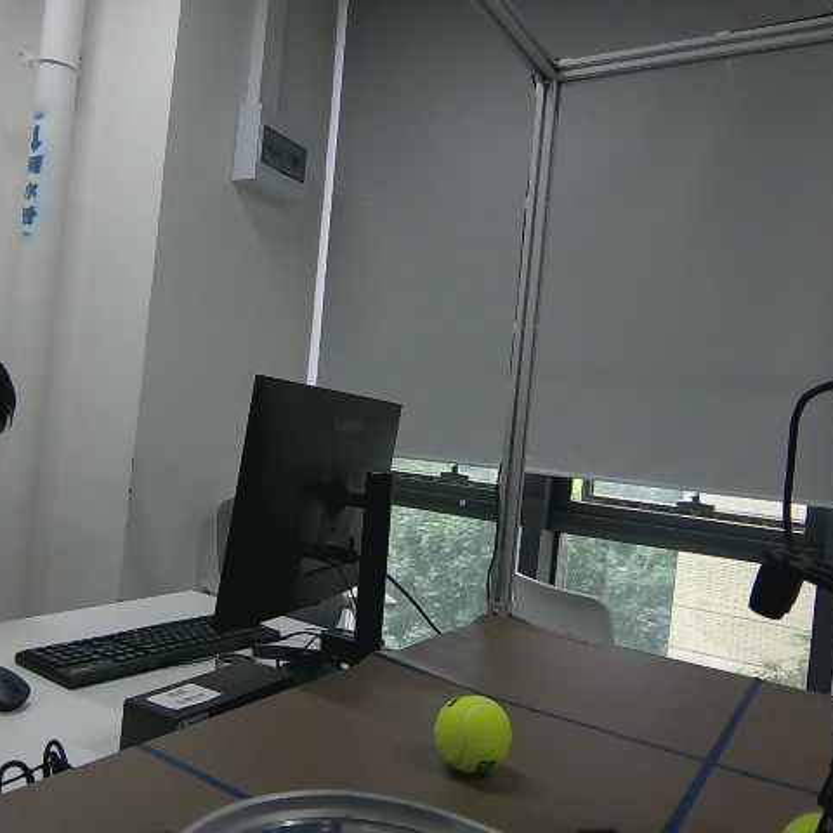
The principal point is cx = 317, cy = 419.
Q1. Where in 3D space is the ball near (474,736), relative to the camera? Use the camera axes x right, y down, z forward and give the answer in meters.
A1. [0.137, 0.277, 0.705]

